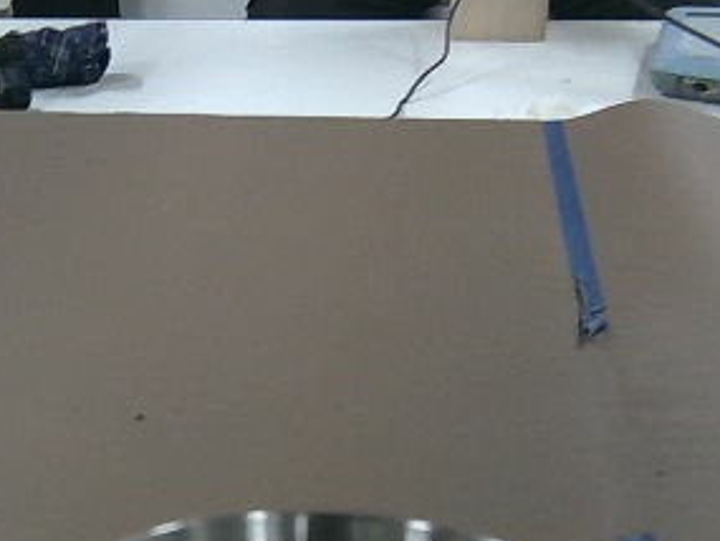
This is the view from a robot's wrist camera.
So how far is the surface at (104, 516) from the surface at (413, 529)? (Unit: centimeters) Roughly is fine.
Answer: 20 centimeters.
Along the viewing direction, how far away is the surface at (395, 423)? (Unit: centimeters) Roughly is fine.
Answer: 36 centimeters.
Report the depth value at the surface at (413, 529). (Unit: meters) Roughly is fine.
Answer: 0.14 meters.
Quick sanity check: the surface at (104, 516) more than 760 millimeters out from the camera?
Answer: No.
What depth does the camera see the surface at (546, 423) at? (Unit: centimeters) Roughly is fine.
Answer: 37 centimeters.
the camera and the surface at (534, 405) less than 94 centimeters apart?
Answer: Yes.
